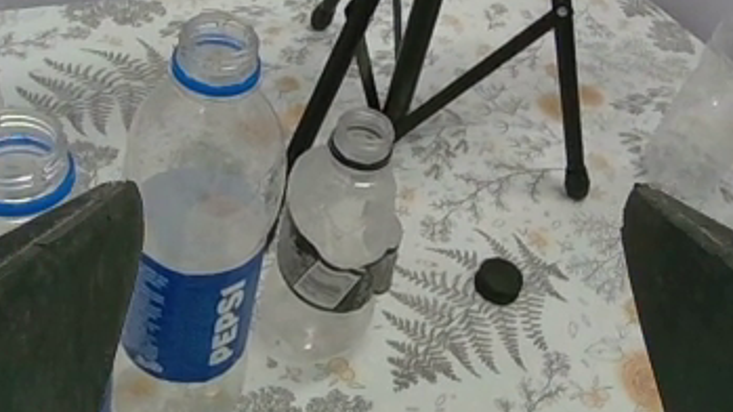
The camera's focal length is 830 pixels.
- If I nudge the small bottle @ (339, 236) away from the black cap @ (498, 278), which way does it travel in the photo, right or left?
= left
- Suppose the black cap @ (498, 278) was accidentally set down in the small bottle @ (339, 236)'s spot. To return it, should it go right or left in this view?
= right
